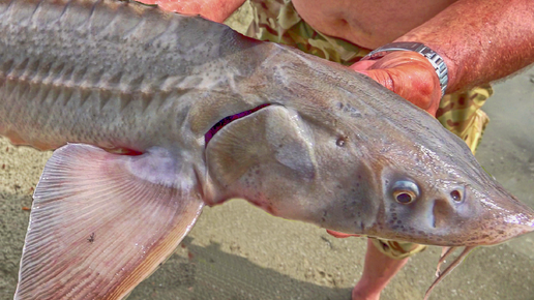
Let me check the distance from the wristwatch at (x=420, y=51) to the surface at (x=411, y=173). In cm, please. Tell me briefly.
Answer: Looks like 17.0 cm.
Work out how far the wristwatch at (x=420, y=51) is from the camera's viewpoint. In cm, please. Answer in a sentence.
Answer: That's 67.0 cm.
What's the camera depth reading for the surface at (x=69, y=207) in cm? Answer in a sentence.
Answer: I'd estimate 57.7 cm.
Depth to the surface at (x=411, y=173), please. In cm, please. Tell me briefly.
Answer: Roughly 53.8 cm.
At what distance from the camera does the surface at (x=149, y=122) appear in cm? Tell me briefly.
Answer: 60.7 cm or so.
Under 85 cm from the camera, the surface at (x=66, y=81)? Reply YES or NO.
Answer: YES
